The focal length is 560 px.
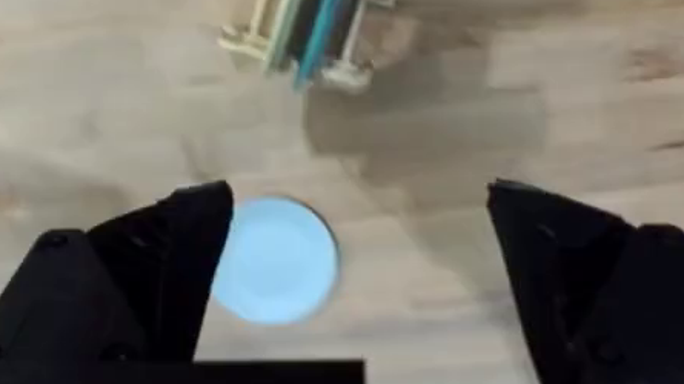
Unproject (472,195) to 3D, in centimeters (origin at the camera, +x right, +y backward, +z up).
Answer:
(11.2, -48.2, -0.3)

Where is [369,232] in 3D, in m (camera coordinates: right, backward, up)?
(0.024, -0.492, -0.035)

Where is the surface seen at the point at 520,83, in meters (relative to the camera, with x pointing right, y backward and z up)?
(0.149, -0.460, 0.090)

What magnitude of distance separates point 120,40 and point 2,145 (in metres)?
0.139

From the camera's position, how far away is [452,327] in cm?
50.7

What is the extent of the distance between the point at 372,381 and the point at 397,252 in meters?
0.123

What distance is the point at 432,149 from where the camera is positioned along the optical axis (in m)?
0.475

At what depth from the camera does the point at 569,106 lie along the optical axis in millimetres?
463

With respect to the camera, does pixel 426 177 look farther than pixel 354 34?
Yes

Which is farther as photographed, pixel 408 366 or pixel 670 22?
pixel 408 366

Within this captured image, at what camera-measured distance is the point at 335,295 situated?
1.655ft

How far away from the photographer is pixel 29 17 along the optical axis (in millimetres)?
464

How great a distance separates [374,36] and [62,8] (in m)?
0.259

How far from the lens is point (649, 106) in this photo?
0.461m

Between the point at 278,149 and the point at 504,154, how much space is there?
0.192 m

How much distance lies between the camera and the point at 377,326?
509mm

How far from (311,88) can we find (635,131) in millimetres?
275

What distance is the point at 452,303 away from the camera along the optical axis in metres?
0.502

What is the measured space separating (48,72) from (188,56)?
119mm

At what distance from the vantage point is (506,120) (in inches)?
18.39

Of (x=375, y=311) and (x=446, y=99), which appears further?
(x=375, y=311)
